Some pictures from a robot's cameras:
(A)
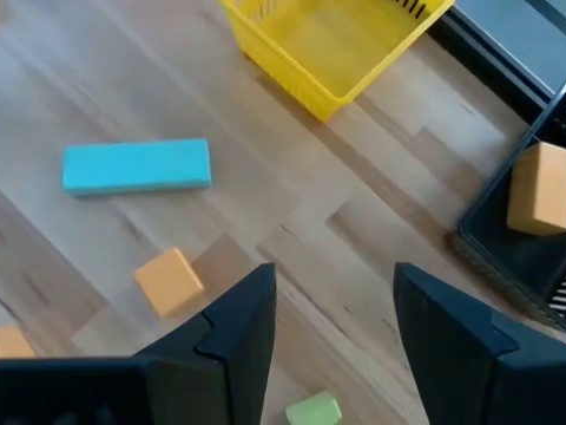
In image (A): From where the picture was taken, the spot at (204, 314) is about 7.4 centimetres away.
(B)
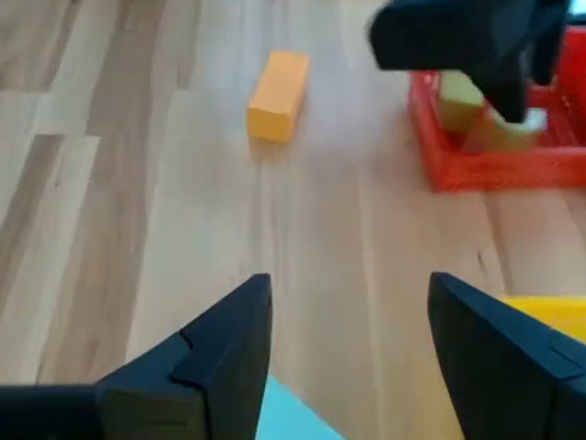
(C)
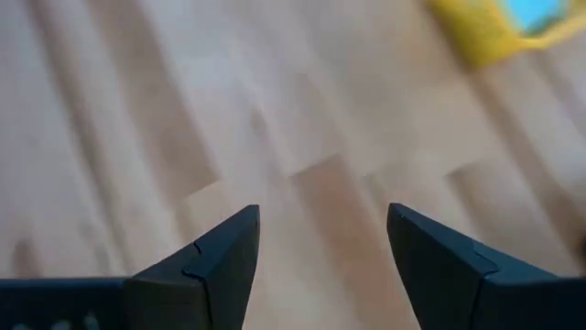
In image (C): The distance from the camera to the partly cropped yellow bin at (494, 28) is 16.5 centimetres.
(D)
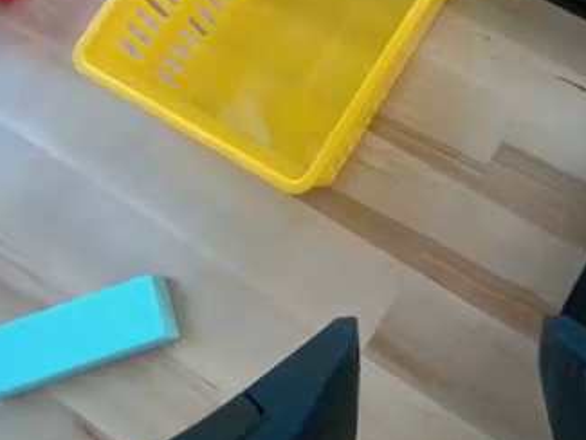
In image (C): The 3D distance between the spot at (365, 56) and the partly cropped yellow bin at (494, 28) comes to 7.5 centimetres.
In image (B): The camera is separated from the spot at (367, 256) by 28.1 centimetres.
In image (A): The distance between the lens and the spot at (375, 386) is 24.7 centimetres.
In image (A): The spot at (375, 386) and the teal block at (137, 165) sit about 21.1 centimetres from each other.
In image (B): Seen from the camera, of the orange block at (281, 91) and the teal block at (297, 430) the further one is the orange block.
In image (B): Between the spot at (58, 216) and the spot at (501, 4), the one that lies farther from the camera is the spot at (58, 216).
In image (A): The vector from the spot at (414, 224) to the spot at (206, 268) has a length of 15.1 centimetres.
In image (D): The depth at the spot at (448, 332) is 24.4 centimetres.
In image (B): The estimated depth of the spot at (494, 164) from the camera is 27.8 centimetres.
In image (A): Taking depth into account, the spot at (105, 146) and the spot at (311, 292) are 16.4 centimetres apart.
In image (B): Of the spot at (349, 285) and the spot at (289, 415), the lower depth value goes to the spot at (289, 415).
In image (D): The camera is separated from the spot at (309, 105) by 27.9 centimetres.
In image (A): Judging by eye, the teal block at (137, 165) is 25.0 centimetres from the camera.
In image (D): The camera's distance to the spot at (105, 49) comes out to 25.4 centimetres.
